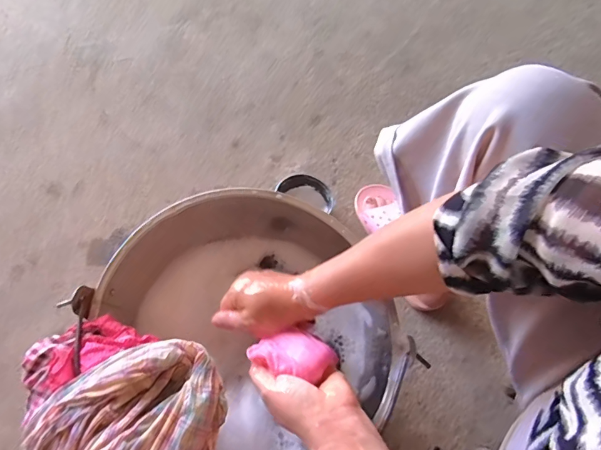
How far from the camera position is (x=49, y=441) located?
1.213 ft

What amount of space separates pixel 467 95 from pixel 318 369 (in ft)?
0.970

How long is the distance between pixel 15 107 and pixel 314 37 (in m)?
0.671

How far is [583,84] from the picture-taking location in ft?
1.197

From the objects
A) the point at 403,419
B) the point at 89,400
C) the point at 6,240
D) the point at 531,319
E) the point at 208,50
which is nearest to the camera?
the point at 89,400

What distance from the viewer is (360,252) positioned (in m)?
0.391

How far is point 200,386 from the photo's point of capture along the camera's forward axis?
0.381 m

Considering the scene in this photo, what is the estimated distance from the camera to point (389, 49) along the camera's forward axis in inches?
38.83

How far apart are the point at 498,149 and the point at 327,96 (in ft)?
1.968

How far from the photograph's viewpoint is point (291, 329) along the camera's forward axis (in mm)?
448

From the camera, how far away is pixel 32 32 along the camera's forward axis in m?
0.932

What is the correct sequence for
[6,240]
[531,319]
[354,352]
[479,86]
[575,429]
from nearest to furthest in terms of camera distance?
1. [575,429]
2. [479,86]
3. [531,319]
4. [354,352]
5. [6,240]

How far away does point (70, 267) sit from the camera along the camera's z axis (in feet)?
2.477

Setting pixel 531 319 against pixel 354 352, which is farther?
pixel 354 352

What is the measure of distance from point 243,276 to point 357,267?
0.146m

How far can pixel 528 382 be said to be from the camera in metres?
0.439

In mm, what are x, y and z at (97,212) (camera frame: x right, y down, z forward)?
(-398, -25, 800)

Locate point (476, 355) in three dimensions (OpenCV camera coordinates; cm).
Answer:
(30.0, 22.5, 75.5)

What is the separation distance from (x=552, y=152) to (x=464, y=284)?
11.4 centimetres

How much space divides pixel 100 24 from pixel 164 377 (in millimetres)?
897

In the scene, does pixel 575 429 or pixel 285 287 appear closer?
pixel 575 429

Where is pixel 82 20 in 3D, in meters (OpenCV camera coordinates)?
(-0.508, -0.477, 0.947)

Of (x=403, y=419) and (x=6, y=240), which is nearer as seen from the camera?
(x=403, y=419)
